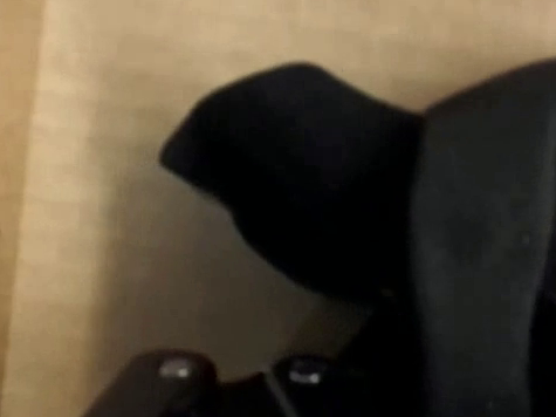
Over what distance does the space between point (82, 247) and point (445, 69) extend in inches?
3.05

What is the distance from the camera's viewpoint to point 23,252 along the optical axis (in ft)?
0.546

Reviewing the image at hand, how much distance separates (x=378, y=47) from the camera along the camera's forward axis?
16.4 cm

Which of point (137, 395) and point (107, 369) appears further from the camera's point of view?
point (107, 369)

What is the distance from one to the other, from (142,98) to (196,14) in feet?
0.061

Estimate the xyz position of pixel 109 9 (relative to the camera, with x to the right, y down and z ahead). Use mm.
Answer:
(-31, -37, 163)

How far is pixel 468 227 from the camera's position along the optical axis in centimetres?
13.2

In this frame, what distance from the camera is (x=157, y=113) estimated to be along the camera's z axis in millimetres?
164

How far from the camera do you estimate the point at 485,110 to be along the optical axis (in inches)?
5.52

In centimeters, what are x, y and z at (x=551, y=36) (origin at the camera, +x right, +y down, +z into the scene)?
(5.2, -3.3, 16.4)

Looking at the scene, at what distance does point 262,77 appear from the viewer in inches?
5.89

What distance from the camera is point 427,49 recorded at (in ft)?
0.537

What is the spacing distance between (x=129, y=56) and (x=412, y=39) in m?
0.053

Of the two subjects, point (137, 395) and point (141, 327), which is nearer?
point (137, 395)

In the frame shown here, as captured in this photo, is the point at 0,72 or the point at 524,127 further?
the point at 0,72

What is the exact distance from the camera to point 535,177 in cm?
13.6

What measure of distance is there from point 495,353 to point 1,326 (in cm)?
9.5

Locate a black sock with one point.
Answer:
[492, 191]
